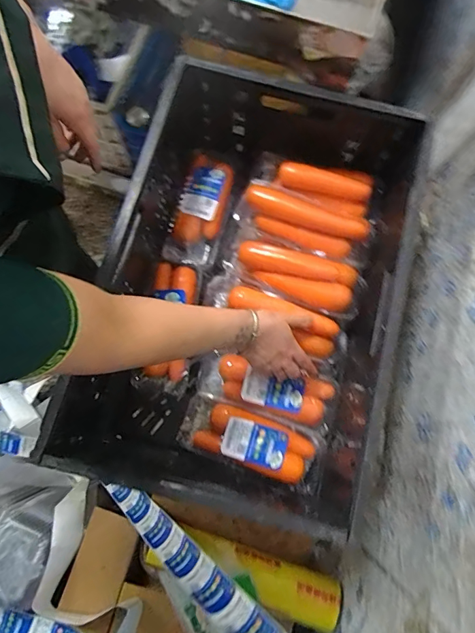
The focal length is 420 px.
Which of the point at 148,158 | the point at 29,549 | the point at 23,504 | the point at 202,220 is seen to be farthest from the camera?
the point at 23,504

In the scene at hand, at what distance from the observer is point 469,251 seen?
639 millimetres

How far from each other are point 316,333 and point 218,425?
0.217 meters

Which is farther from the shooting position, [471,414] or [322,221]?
[322,221]

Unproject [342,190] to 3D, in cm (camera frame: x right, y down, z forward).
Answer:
(17.7, -21.2, 70.6)

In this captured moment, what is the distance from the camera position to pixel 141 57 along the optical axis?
44.04 inches

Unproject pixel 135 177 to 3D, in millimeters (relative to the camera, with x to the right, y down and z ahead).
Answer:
(-140, -190, 574)

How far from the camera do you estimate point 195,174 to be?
75.8cm

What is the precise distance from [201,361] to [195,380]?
0.040 meters

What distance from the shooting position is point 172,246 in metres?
0.782

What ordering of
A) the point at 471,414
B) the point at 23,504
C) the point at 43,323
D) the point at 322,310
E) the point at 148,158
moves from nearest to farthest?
the point at 43,323 → the point at 471,414 → the point at 148,158 → the point at 322,310 → the point at 23,504

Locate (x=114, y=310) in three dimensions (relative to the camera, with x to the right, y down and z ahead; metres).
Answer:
(-0.120, -0.006, 0.407)

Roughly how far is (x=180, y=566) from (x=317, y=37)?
83.5 centimetres

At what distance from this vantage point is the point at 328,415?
2.277 feet

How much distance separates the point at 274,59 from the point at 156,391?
22.26 inches

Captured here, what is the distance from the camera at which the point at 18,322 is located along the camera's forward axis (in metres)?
0.292

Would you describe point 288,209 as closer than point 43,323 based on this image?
No

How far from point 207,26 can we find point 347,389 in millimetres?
592

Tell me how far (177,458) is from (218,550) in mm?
233

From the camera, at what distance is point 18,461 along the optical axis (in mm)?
1123

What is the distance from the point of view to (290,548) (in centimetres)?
81.2

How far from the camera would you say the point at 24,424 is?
1.189 metres

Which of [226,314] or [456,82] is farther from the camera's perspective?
[456,82]
